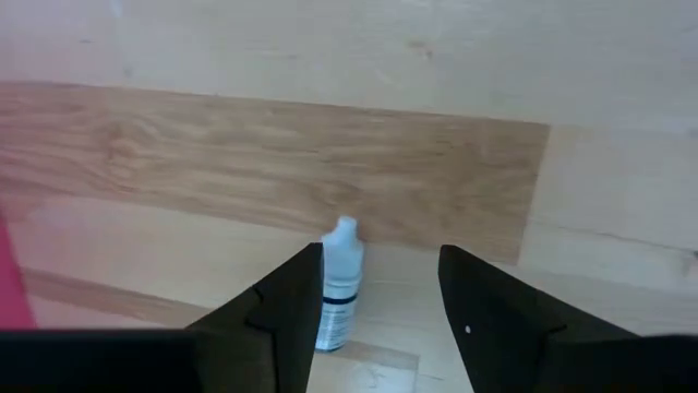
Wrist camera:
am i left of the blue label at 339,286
Nope.
